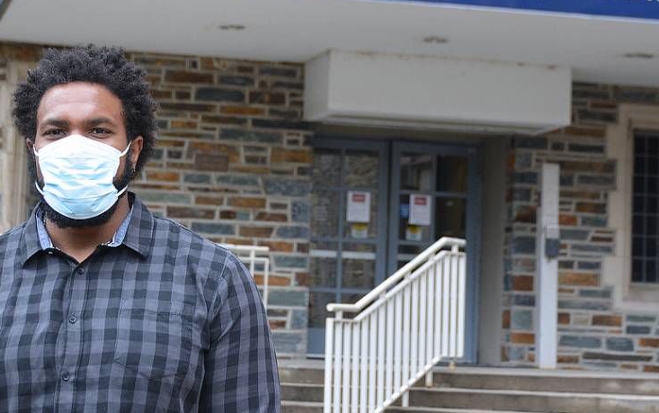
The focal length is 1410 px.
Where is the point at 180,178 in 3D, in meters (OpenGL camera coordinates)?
(-1.32, 0.25, -12.52)

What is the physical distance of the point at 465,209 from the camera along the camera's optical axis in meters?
13.7

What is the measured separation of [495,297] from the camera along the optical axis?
13.2m

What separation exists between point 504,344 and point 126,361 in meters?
10.8

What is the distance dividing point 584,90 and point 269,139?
3069 mm

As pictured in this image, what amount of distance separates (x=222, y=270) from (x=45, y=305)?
0.31m

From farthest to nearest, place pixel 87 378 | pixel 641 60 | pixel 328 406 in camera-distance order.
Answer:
pixel 641 60
pixel 328 406
pixel 87 378

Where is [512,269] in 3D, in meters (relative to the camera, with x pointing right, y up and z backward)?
(1.70, -0.58, -13.01)

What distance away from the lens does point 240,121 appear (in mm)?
12615

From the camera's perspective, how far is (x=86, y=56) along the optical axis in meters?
2.56

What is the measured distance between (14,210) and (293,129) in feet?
8.30

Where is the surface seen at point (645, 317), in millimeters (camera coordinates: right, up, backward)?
(2977, -1045, -13174)

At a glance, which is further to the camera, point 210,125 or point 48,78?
point 210,125

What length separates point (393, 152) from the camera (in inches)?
528

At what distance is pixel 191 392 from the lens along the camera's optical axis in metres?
2.41

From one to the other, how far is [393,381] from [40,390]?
25.7ft

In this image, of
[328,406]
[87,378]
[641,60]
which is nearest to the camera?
[87,378]

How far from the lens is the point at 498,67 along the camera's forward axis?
12023 millimetres

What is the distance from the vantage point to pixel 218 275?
2.48 metres

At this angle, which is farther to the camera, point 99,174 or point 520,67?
point 520,67

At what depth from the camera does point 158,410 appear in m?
2.37

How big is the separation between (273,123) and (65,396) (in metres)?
10.4

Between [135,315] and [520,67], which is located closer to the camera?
[135,315]
